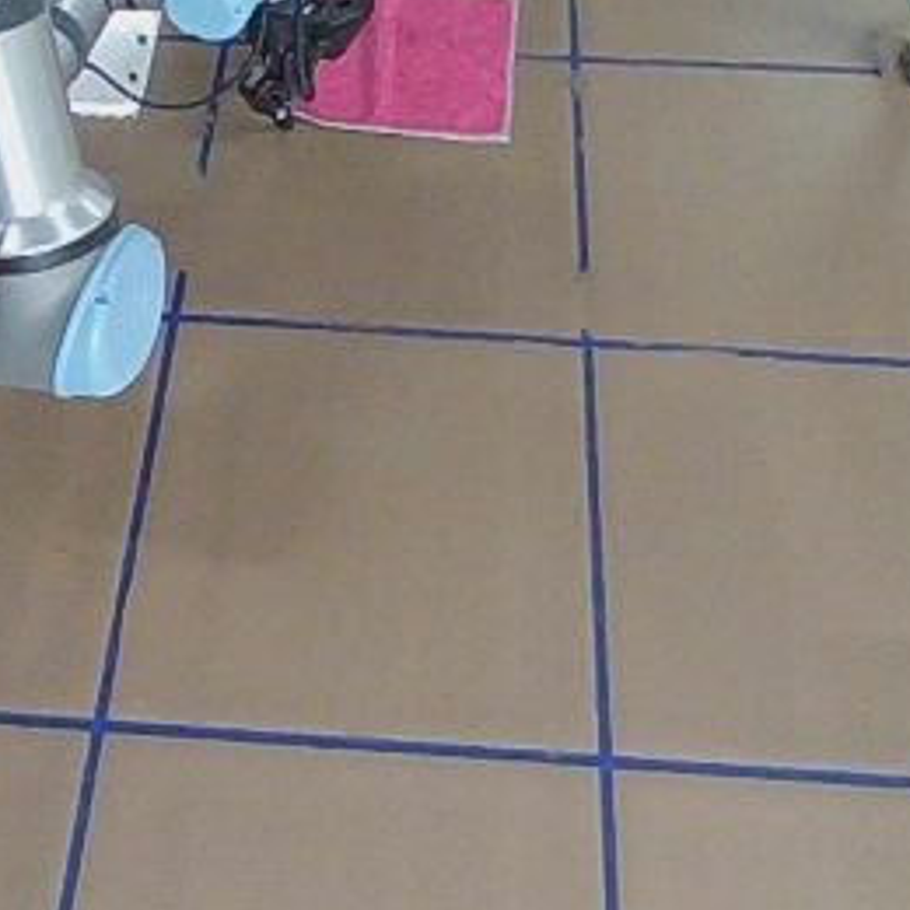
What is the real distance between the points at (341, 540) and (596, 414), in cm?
26.9
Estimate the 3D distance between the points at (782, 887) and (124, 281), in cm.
65.1
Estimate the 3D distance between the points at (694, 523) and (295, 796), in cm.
41.7
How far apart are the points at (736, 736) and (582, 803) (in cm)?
13.7
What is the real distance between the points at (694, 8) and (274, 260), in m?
0.62
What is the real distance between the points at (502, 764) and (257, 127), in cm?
72.4
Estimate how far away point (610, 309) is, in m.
1.26
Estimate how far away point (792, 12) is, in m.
1.52
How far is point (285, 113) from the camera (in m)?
1.34
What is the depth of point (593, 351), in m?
1.23
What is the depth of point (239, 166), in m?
1.37
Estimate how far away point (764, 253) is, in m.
1.30
